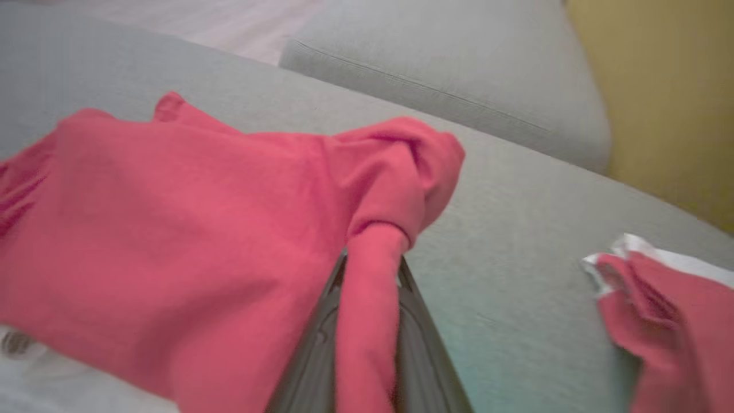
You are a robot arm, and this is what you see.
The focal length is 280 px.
From the viewpoint of this photo, pixel (62, 63) is 23.3 cm away.
Comparing pixel (666, 73) and pixel (223, 97), the more distant object is pixel (666, 73).
A string stretched from pixel (62, 63) to pixel (550, 349) would measure 43.2 cm.
Seen from the camera, pixel (559, 180) lies at a depth of 25.4 cm.
Comparing how far pixel (418, 157) and pixel (539, 27) are from the camera, the farther is pixel (539, 27).
In camera coordinates, pixel (550, 349) has a depth of 14.7 cm.
